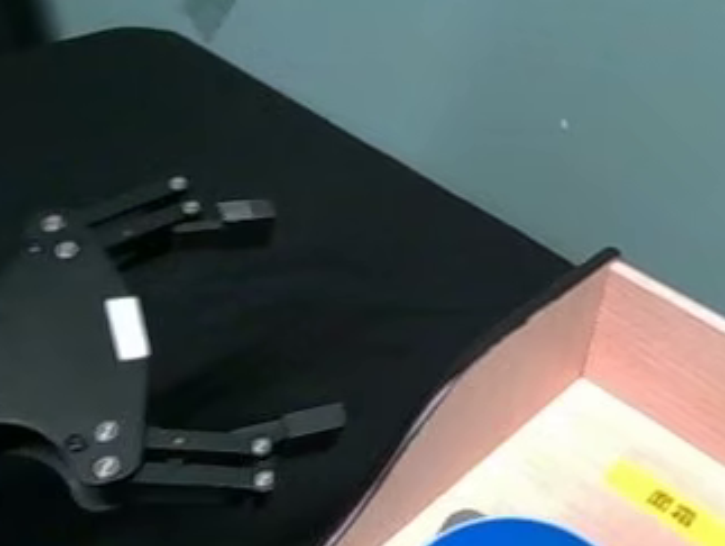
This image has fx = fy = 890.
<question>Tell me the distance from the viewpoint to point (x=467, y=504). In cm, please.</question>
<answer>Roughly 27.9 centimeters</answer>
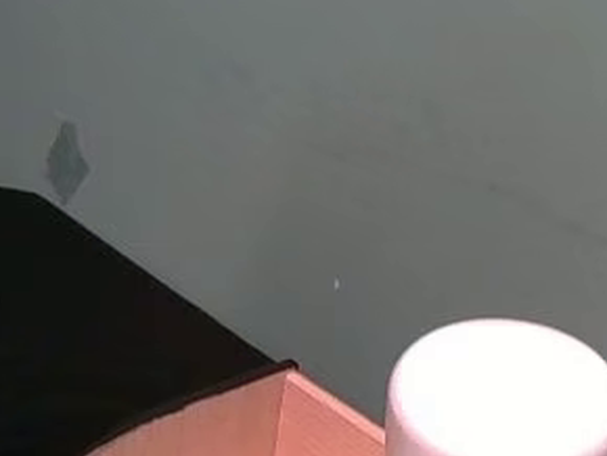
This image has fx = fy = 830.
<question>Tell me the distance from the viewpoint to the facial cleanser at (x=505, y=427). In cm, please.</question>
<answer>Roughly 10.7 centimeters</answer>
